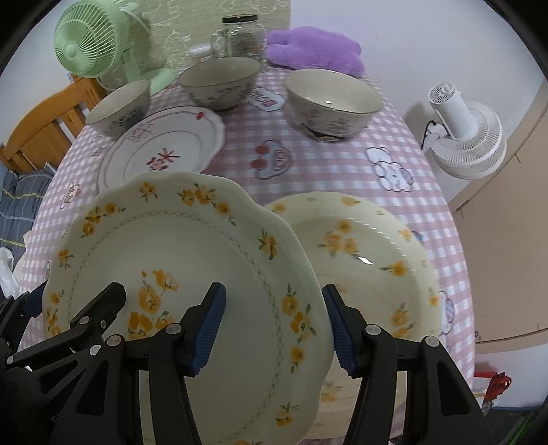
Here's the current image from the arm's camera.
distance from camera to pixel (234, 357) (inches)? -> 4.3
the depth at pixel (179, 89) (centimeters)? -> 33.3
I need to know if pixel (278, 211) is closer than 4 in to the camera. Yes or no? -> no
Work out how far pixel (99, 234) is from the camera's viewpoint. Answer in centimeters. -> 12.4
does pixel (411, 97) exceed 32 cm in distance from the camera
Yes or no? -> yes
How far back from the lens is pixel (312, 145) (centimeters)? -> 25.5
